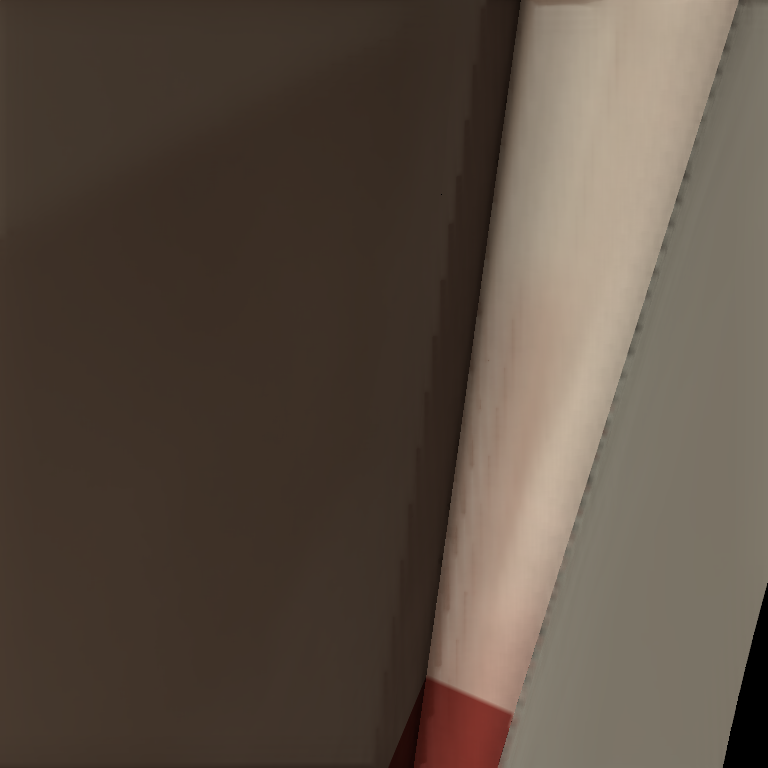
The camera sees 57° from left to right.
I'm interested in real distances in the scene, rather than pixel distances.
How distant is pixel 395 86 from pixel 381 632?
363 millimetres

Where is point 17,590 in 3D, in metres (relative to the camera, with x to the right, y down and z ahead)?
(-0.072, 0.041, 0.138)

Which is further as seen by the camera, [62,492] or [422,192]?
[422,192]

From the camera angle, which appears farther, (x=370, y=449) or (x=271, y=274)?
(x=370, y=449)

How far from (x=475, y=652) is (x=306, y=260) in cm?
59.6

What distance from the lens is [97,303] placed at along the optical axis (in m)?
0.136

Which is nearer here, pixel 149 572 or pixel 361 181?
pixel 149 572

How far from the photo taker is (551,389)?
48.5 centimetres

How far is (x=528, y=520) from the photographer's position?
569 millimetres

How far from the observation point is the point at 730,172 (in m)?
0.066

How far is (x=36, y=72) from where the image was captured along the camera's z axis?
0.359ft

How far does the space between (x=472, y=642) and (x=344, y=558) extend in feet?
1.349

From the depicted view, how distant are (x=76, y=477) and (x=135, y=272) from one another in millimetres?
44

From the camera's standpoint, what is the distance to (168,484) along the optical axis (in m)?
0.178

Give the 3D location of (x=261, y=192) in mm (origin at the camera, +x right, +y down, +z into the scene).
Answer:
(-31, -49, 180)

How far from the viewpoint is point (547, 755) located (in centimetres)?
7.2

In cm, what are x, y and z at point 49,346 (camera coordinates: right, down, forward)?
(-6.1, -0.7, 12.8)

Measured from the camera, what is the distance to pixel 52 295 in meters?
0.125

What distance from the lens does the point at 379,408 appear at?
32.8 centimetres

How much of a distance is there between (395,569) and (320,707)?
0.106 m

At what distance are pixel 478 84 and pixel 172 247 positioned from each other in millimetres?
226

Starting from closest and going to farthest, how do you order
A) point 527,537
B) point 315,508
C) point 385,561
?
point 315,508, point 385,561, point 527,537

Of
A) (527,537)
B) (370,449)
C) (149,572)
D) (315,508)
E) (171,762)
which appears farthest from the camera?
(527,537)
